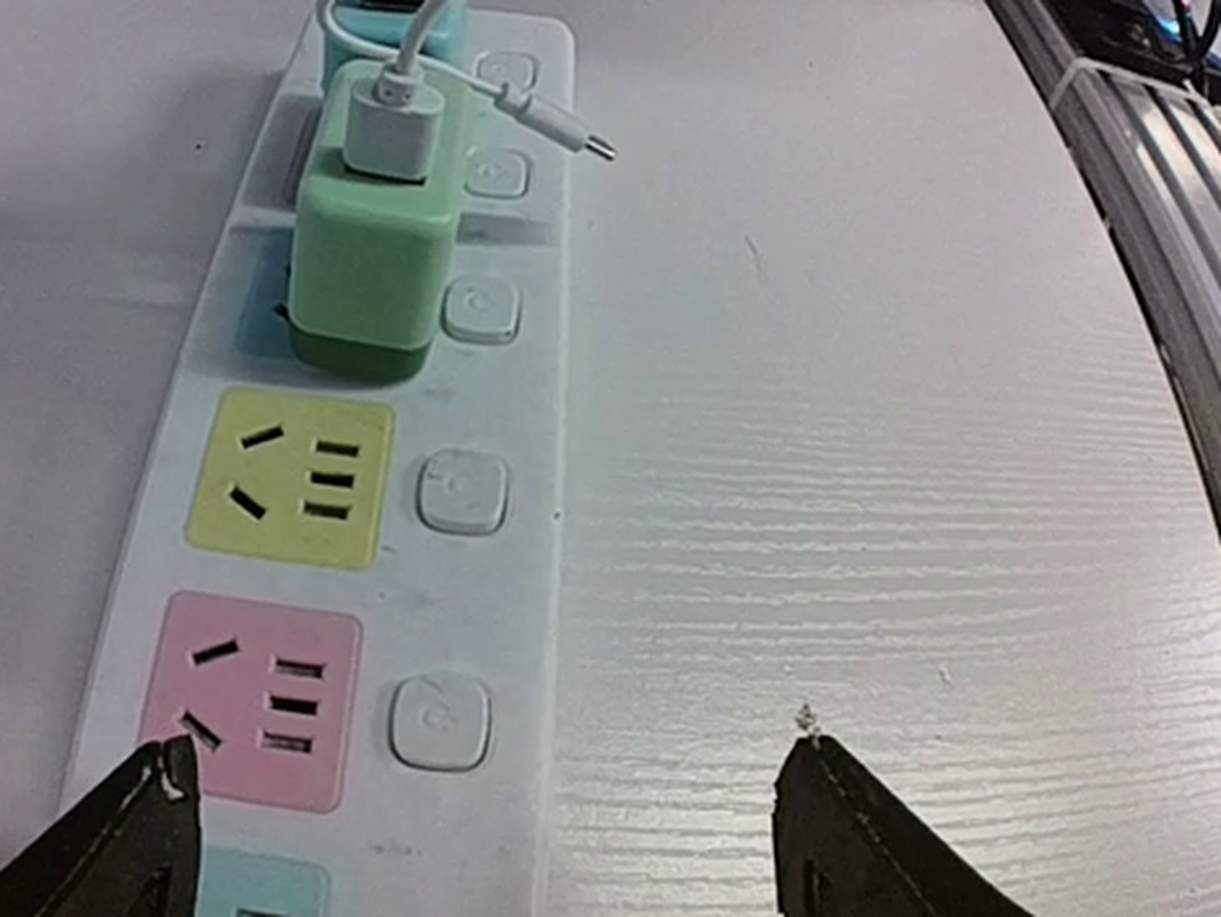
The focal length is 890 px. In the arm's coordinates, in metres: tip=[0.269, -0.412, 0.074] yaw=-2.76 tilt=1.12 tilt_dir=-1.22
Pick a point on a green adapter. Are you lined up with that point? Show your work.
Green adapter: at (372, 237)
Going straight down, the gripper lands at: (470, 835)
Gap right in the picture ≈ -0.019 m
Gap up in the picture ≈ 0.082 m
Picture right, in the arm's axes = (cos(yaw), sin(yaw)) = (cos(-2.76), sin(-2.76)) = (-0.928, -0.372)
Picture up, in the arm's axes = (-sin(yaw), cos(yaw)) = (0.372, -0.928)
Move = gap right * picture right + gap up * picture up = -0.019 * (-0.928, -0.372) + 0.082 * (0.372, -0.928) = (0.048, -0.069) m
Goal = tip + move = (0.269, -0.412) + (0.048, -0.069) = (0.317, -0.481) m
Distance to move = sqrt(0.048^2 + (-0.069)^2) = 0.084 m
Lined up (within 0.02 m)? 0.084 >= 0.02, so no
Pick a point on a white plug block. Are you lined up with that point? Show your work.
White plug block: at (390, 136)
Going straight down, the gripper lands at: (470, 835)
Gap right in the picture ≈ -0.017 m
Gap up in the picture ≈ 0.092 m
Picture right, in the arm's axes = (cos(yaw), sin(yaw)) = (cos(-2.76), sin(-2.76)) = (-0.928, -0.372)
Picture up, in the arm's axes = (-sin(yaw), cos(yaw)) = (0.372, -0.928)
Move = gap right * picture right + gap up * picture up = -0.017 * (-0.928, -0.372) + 0.092 * (0.372, -0.928) = (0.050, -0.079) m
Goal = tip + move = (0.269, -0.412) + (0.050, -0.079) = (0.319, -0.491) m
Distance to move = sqrt(0.050^2 + (-0.079)^2) = 0.093 m
Lined up (within 0.02 m)? 0.093 >= 0.02, so no
